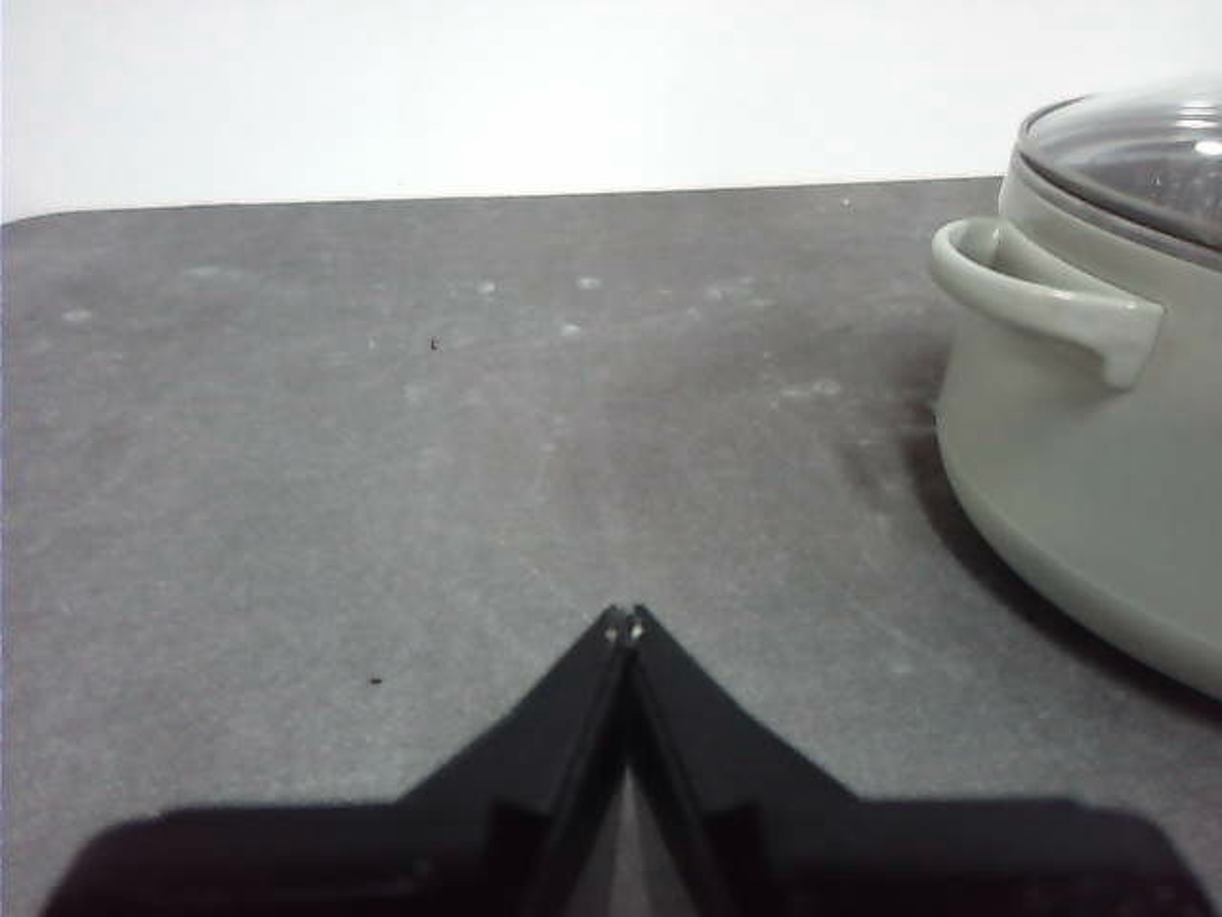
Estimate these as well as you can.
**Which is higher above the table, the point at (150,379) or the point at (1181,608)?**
The point at (1181,608)

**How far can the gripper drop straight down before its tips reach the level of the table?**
~0.114 m

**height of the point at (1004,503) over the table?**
~0.040 m

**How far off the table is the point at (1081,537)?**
~0.048 m

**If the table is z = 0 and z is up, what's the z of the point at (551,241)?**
~0.000 m

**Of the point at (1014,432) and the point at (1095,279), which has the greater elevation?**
The point at (1095,279)

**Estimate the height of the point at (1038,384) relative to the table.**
~0.085 m

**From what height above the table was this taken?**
~0.209 m

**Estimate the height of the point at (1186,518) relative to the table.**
~0.070 m

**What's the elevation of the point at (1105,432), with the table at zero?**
~0.083 m

